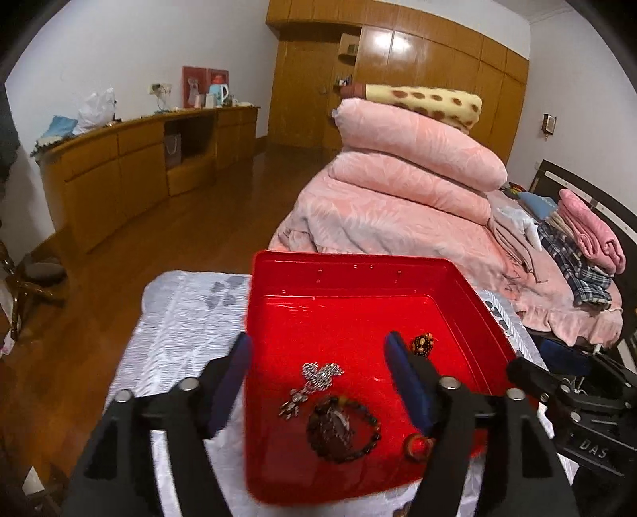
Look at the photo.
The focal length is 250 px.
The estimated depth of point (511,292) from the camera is 0.635 metres.
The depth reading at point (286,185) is 1.953 metres.
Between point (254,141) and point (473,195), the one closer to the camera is point (473,195).
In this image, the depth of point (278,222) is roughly 1.446 metres.
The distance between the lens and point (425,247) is 0.631 metres.
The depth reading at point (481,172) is 0.645 metres.
